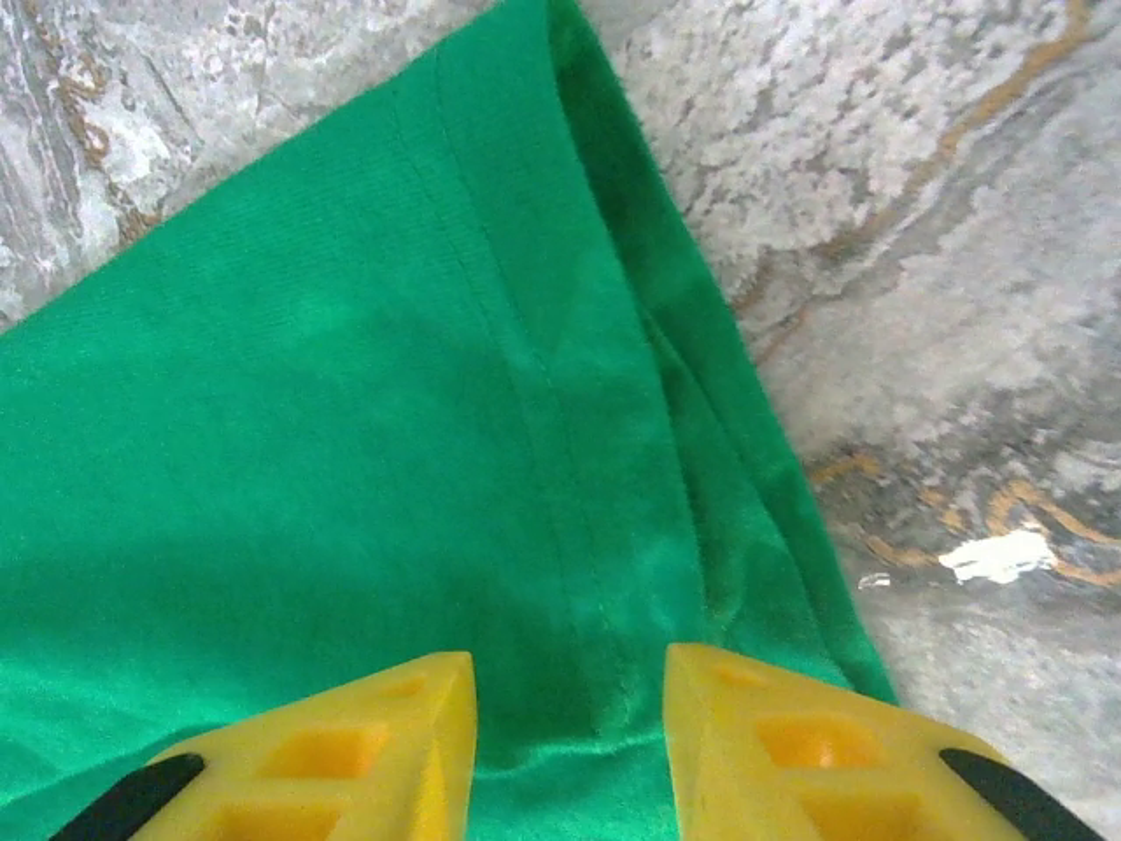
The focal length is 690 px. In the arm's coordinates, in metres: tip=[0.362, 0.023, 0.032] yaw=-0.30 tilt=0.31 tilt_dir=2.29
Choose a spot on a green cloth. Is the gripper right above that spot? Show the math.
Green cloth: at (417, 395)
Spot straight below the gripper: (586, 640)
Offset right in the image ≈ -0.025 m
Offset up in the image ≈ 0.036 m
Image right, in the arm's axes = (cos(yaw), sin(yaw)) = (cos(-0.30), sin(-0.30)) = (0.955, -0.296)
Image up, in the arm's axes = (-sin(yaw), cos(yaw)) = (0.296, 0.955)
Move = offset right * image right + offset up * image up = -0.025 * (0.955, -0.296) + 0.036 * (0.296, 0.955) = (-0.013, 0.042) m
Goal = tip + move = (0.362, 0.023) + (-0.013, 0.042) = (0.349, 0.065) m
Distance to move = sqrt((-0.013)^2 + 0.042^2) = 0.044 m
Lined up (within 0.02 m)? 0.044 >= 0.02, so no
